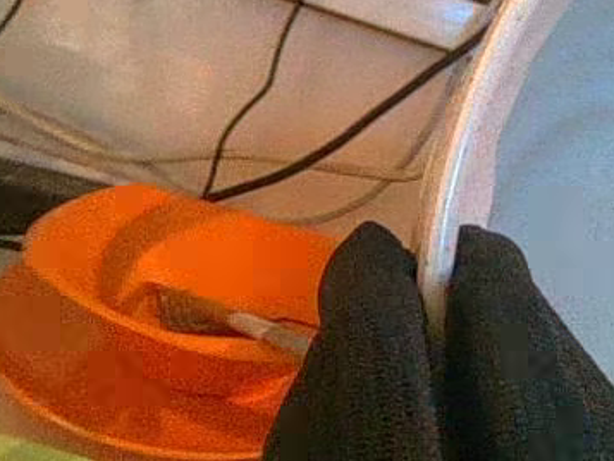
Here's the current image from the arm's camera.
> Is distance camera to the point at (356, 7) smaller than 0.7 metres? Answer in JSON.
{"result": true}
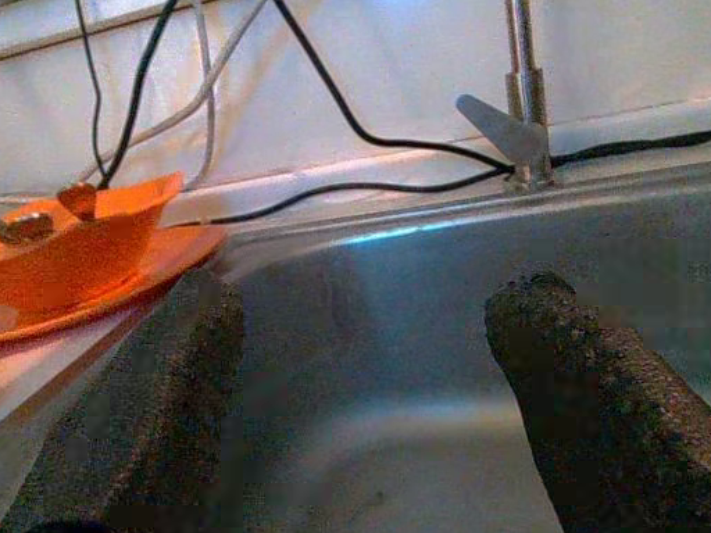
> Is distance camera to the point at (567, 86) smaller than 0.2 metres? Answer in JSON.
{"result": false}
